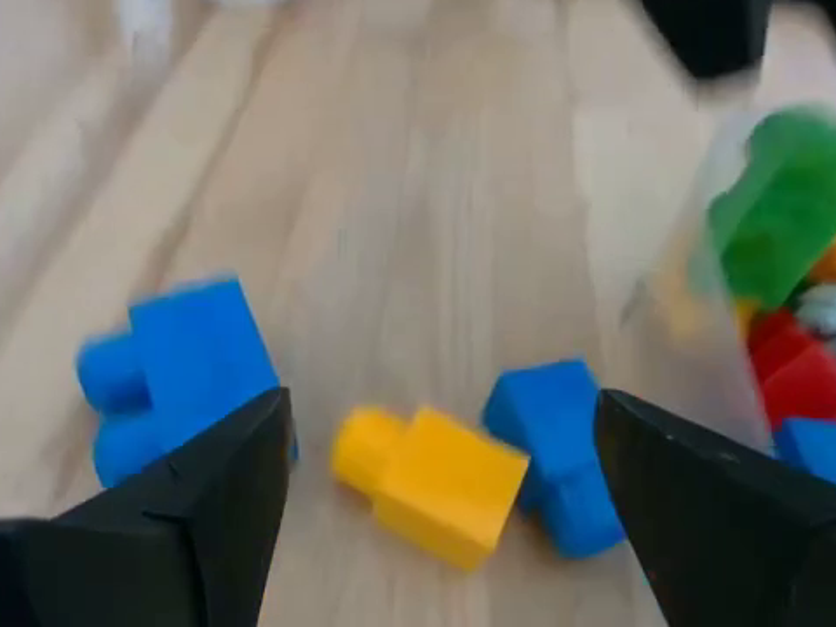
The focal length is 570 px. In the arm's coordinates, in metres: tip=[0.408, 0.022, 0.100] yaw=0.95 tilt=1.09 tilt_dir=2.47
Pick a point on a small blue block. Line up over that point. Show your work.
Small blue block: pixel (107, 364)
Where the gripper would land: (405, 562)
Gap right in the image ≈ -0.096 m
Gap up in the image ≈ 0.045 m
Image right, in the arm's axes = (cos(yaw), sin(yaw)) = (cos(0.95), sin(0.95)) = (0.582, 0.813)
Image up, in the arm's axes = (-sin(yaw), cos(yaw)) = (-0.813, 0.582)
Move = gap right × image right + gap up × image up = -0.096 × (0.582, 0.813) + 0.045 × (-0.813, 0.582) = (-0.092, -0.052) m
Goal = tip + move = (0.408, 0.022) + (-0.092, -0.052) = (0.316, -0.030) m
Length of the move = √((-0.092)² + (-0.052)²) = 0.106 m
Lined up to begin with (within 0.02 m)? 0.106 ≥ 0.02, so no
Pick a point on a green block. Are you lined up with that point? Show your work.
Green block: pixel (822, 159)
Where the gripper would land: (405, 562)
Gap right in the image ≈ 0.121 m
Gap up in the image ≈ 0.092 m
Image right, in the arm's axes = (cos(yaw), sin(yaw)) = (cos(0.95), sin(0.95)) = (0.582, 0.813)
Image up, in the arm's axes = (-sin(yaw), cos(yaw)) = (-0.813, 0.582)
Move = gap right × image right + gap up × image up = 0.121 × (0.582, 0.813) + 0.092 × (-0.813, 0.582) = (-0.004, 0.152) m
Goal = tip + move = (0.408, 0.022) + (-0.004, 0.152) = (0.404, 0.174) m
Length of the move = √((-0.004)² + 0.152²) = 0.152 m
Lined up (within 0.02 m)? 0.152 ≥ 0.02, so no
